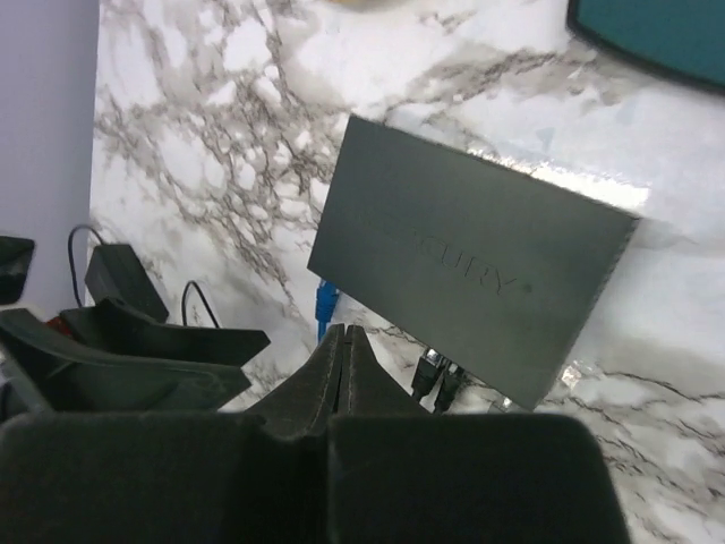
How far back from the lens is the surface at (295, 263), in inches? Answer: 13.0
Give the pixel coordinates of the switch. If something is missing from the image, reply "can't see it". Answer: (470, 265)
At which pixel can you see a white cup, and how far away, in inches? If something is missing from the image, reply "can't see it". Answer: can't see it
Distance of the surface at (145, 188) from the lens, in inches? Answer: 17.9
